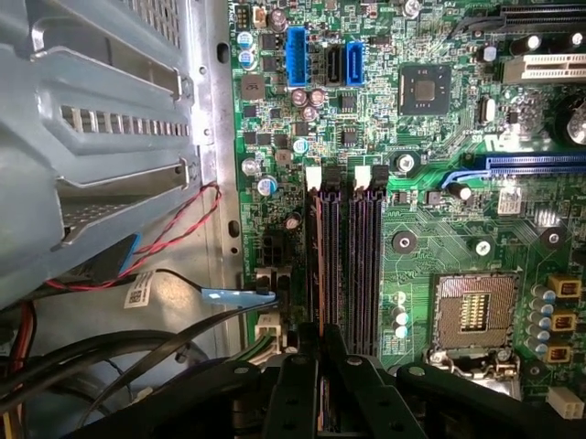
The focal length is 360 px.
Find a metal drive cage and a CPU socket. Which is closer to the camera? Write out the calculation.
Metal drive cage: at (100, 137), depth ≈ 8.5 cm
CPU socket: at (472, 310), depth ≈ 18.6 cm
Compare the depths: 8.5 < 18.6
Answer: metal drive cage
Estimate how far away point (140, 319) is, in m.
0.197
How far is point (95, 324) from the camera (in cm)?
19.8
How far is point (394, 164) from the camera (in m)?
0.169
